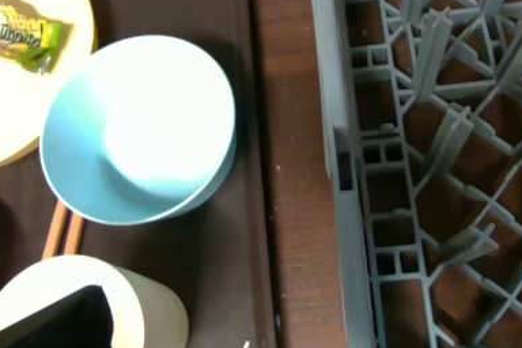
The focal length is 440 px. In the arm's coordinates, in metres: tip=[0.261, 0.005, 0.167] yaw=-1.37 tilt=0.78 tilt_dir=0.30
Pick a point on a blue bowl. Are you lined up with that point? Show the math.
Blue bowl: pixel (137, 143)
Where the gripper would land if it went straight down: (339, 321)
Error right in the picture ≈ -0.140 m
Error up in the picture ≈ 0.112 m
Picture right, in the arm's axes = (cos(yaw), sin(yaw)) = (cos(-1.37), sin(-1.37)) = (0.199, -0.980)
Picture up, in the arm's axes = (-sin(yaw), cos(yaw)) = (0.980, 0.199)
Move = error right · picture right + error up · picture up = -0.140 · (0.199, -0.980) + 0.112 · (0.980, 0.199) = (0.082, 0.159) m
New position = tip + move = (0.261, 0.005) + (0.082, 0.159) = (0.343, 0.164) m
Length of the move = √(0.082² + 0.159²) = 0.179 m
Lined up (within 0.02 m)? 0.179 ≥ 0.02, so no
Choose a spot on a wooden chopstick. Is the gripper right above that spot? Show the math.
Wooden chopstick: pixel (59, 219)
Where the gripper would land if it went straight down: (339, 321)
Error right in the picture ≈ -0.190 m
Error up in the picture ≈ 0.061 m
Picture right, in the arm's axes = (cos(yaw), sin(yaw)) = (cos(-1.37), sin(-1.37)) = (0.199, -0.980)
Picture up, in the arm's axes = (-sin(yaw), cos(yaw)) = (0.980, 0.199)
Move = error right · picture right + error up · picture up = -0.190 · (0.199, -0.980) + 0.061 · (0.980, 0.199) = (0.022, 0.198) m
New position = tip + move = (0.261, 0.005) + (0.022, 0.198) = (0.283, 0.203) m
Length of the move = √(0.022² + 0.198²) = 0.199 m
Lined up (within 0.02 m)? 0.199 ≥ 0.02, so no
